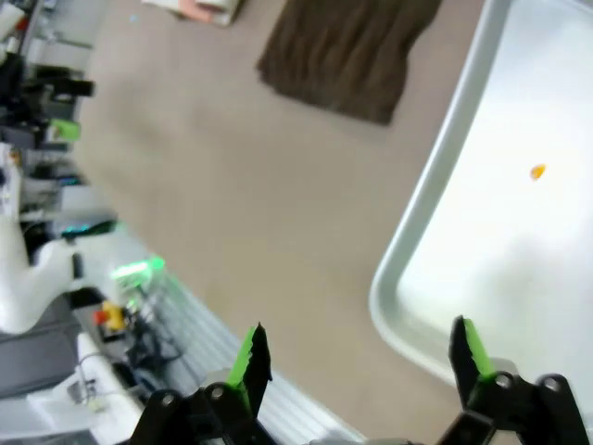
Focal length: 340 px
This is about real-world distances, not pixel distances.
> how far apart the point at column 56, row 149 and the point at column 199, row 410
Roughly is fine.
Taking depth into account, the point at column 56, row 149 and the point at column 199, row 410 are 224 centimeters apart.
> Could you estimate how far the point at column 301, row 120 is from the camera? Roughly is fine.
In this image, the depth of the point at column 301, row 120 is roughly 32 centimeters.
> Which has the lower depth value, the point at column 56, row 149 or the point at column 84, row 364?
Of the point at column 56, row 149 and the point at column 84, row 364, the one in front from the camera's view is the point at column 84, row 364.
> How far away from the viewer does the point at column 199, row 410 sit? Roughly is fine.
The z-distance from the camera to the point at column 199, row 410 is 9 centimeters.
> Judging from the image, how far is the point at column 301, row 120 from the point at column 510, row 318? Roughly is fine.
From the point at column 301, row 120 to the point at column 510, row 318 it is 26 centimeters.
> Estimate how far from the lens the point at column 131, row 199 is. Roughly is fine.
The picture puts the point at column 131, row 199 at a depth of 51 centimeters.
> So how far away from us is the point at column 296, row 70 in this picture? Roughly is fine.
From the look of it, the point at column 296, row 70 is 30 centimeters from the camera.
